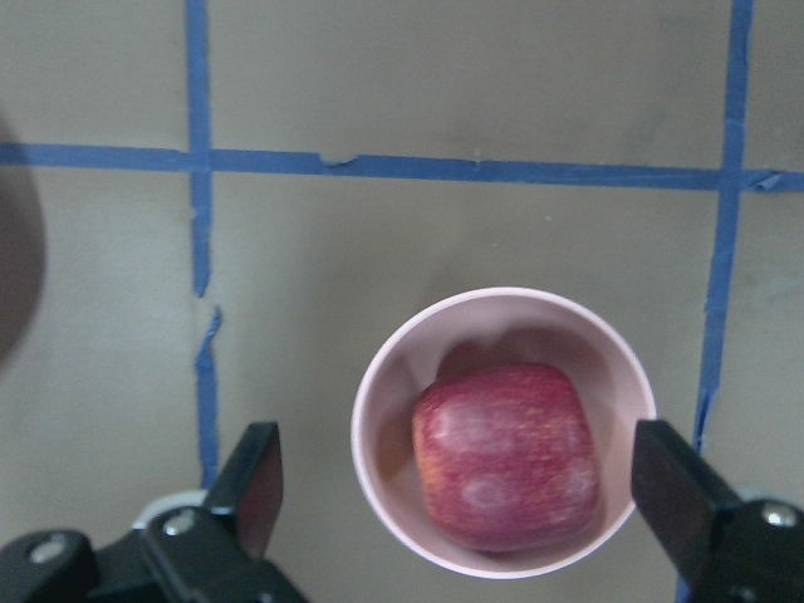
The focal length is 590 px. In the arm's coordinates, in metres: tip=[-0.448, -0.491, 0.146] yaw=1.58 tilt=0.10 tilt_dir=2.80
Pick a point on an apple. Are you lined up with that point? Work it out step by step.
Apple: pixel (506, 461)
Spot straight below the gripper: (435, 356)
Error right in the image ≈ 0.023 m
Error up in the image ≈ -0.025 m
Image right, in the arm's axes = (cos(yaw), sin(yaw)) = (cos(1.58), sin(1.58)) = (-0.009, 1.000)
Image up, in the arm's axes = (-sin(yaw), cos(yaw)) = (-1.000, -0.009)
Move = error right * image right + error up * image up = 0.023 * (-0.009, 1.000) + (-0.025) * (-1.000, -0.009) = (0.025, 0.023) m
New position = tip + move = (-0.448, -0.491) + (0.025, 0.023) = (-0.423, -0.468) m
Length of the move = sqrt(0.025^2 + 0.023^2) = 0.034 m
Lined up (within 0.02 m)? 0.034 >= 0.02, so no
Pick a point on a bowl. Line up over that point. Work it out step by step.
Bowl: pixel (498, 325)
Spot straight below the gripper: (435, 356)
Error right in the image ≈ 0.027 m
Error up in the image ≈ 0.015 m
Image right, in the arm's axes = (cos(yaw), sin(yaw)) = (cos(1.58), sin(1.58)) = (-0.009, 1.000)
Image up, in the arm's axes = (-sin(yaw), cos(yaw)) = (-1.000, -0.009)
Move = error right * image right + error up * image up = 0.027 * (-0.009, 1.000) + 0.015 * (-1.000, -0.009) = (-0.015, 0.027) m
New position = tip + move = (-0.448, -0.491) + (-0.015, 0.027) = (-0.463, -0.464) m
Length of the move = sqrt((-0.015)^2 + 0.027^2) = 0.031 m
Lined up before the move (within 0.02 m)? 0.031 >= 0.02, so no
